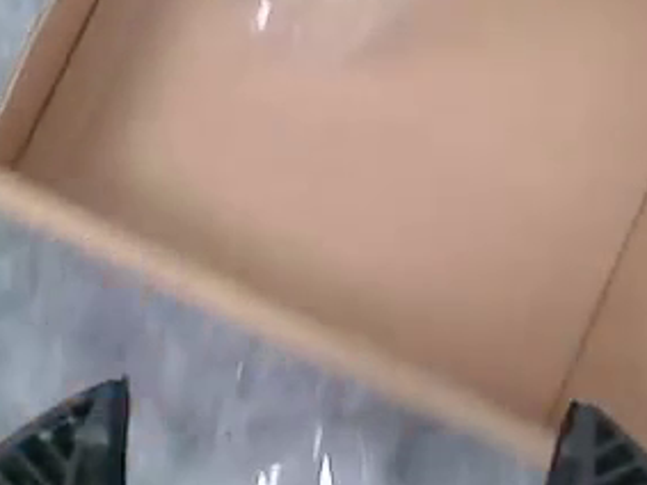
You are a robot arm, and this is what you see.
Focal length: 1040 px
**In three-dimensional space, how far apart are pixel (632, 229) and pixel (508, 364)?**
Roughly 4.8 cm

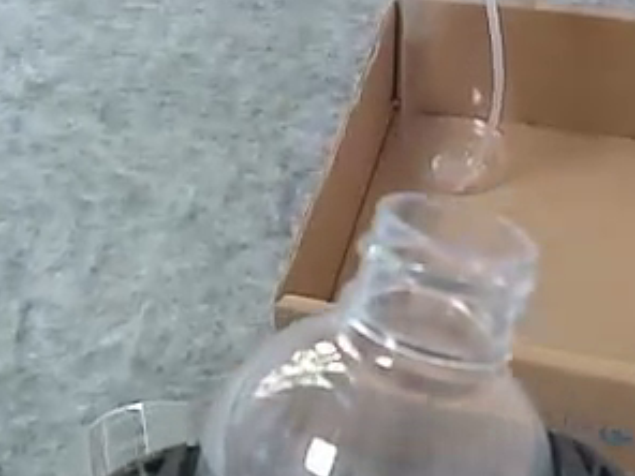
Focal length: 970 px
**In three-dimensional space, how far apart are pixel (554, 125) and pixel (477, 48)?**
Roughly 4.9 cm

